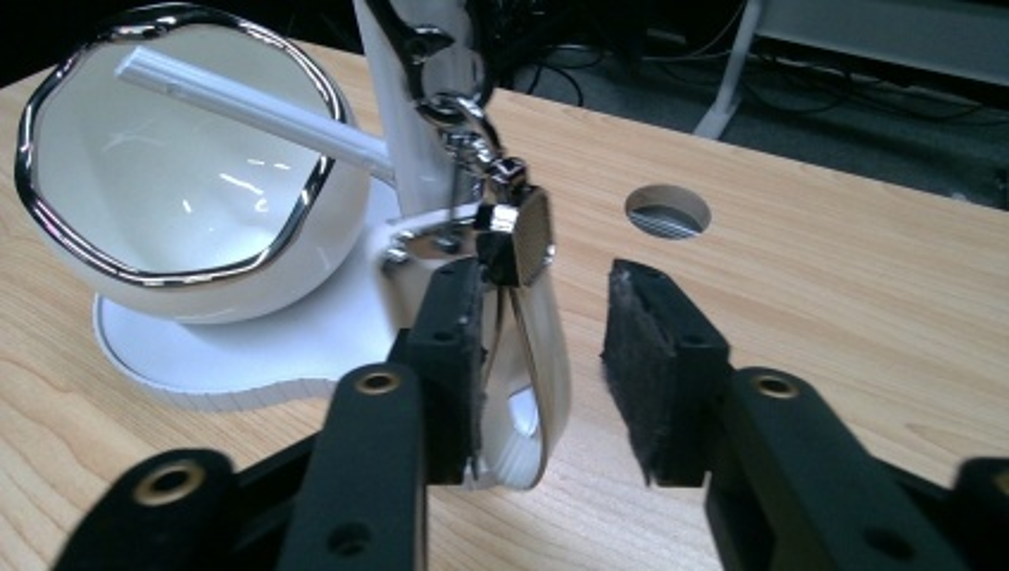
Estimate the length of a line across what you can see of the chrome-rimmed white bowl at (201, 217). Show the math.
True span ≈ 12.3 cm
Edge pixels: (77, 275), (313, 64)
Span in pixels = √((313 − 77)² + (275 − 64)²) = 317 px
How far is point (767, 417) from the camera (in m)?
0.065
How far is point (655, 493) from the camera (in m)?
0.199
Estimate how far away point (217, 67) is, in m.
0.222
